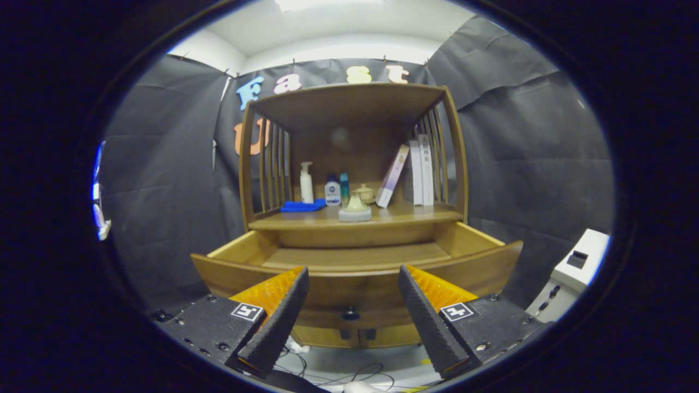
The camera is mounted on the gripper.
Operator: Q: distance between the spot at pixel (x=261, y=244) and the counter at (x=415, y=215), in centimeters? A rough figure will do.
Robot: I'd say 40 cm.
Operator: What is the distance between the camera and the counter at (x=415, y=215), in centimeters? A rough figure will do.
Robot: 41 cm or so.
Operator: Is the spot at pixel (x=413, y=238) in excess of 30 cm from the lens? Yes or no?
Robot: Yes
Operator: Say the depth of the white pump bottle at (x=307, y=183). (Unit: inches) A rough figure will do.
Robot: I'd say 25 in.
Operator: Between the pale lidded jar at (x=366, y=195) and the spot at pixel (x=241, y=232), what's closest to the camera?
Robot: The pale lidded jar at (x=366, y=195) is closer.
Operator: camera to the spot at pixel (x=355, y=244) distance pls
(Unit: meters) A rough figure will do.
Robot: The depth is 0.49 m.
